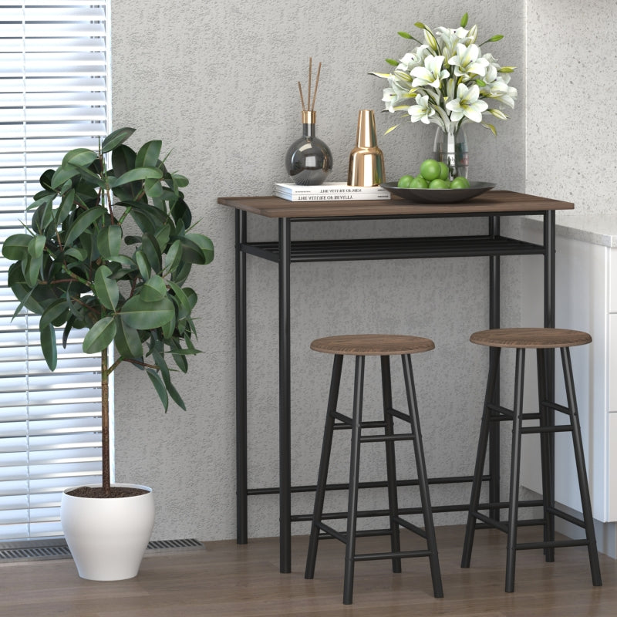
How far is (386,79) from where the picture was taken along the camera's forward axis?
6166mm

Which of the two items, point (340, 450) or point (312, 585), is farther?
point (340, 450)

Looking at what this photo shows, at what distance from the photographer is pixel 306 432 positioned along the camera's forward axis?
6200 mm

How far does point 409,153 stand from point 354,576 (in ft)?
4.85

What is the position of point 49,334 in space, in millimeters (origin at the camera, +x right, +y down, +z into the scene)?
(-686, 68, 5276)

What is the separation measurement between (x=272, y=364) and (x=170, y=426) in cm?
37

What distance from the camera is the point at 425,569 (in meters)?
5.54

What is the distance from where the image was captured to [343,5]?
605 centimetres

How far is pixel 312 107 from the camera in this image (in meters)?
5.94

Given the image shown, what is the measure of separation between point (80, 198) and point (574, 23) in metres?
1.90

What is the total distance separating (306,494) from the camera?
6.22 metres

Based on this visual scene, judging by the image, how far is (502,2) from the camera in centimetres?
627

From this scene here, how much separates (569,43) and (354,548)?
213cm

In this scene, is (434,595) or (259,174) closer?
(434,595)

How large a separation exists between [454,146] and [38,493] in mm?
1618

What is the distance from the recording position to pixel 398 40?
6.14m

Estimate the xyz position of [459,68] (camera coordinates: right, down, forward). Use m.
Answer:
(0.44, -0.70, 5.83)

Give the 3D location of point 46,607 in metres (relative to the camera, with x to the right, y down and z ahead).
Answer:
(-0.66, 0.75, 5.03)

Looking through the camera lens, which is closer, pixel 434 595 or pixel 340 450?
pixel 434 595

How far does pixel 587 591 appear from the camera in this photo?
5.22 meters

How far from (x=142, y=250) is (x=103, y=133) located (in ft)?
2.69
